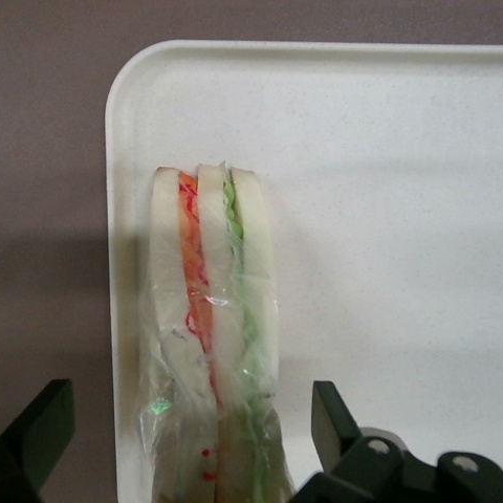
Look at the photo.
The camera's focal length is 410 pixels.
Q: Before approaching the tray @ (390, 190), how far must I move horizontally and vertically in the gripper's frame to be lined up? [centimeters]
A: 9.1 centimeters to the right, then 7.8 centimeters up
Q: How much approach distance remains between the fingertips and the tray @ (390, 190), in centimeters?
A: around 4.4 centimeters
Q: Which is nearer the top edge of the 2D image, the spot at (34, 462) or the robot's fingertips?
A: the robot's fingertips
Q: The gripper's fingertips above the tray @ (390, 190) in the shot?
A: no
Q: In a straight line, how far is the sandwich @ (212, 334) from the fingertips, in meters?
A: around 0.032 meters
